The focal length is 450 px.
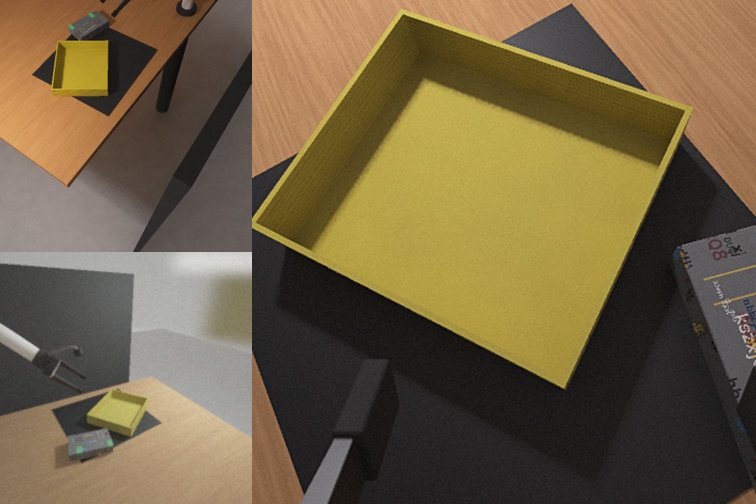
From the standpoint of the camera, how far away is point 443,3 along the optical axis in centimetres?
40.8

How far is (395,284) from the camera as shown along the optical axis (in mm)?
323

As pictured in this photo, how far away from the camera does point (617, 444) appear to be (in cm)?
27.0

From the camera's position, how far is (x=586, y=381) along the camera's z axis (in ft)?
0.93

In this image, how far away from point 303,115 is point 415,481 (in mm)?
301

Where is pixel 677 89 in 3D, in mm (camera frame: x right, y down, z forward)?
(136, -127, 345)

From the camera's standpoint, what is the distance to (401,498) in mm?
280

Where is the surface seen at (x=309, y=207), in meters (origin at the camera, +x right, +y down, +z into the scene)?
(-0.146, -0.033, 0.349)

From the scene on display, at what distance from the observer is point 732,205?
0.31 m

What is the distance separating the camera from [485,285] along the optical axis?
0.31 meters

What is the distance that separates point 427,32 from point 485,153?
10.6 cm

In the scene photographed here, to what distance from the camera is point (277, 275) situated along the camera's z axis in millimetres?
343

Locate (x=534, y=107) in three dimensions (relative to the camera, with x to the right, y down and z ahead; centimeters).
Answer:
(2.4, -11.3, 35.3)

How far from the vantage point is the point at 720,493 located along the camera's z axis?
253mm
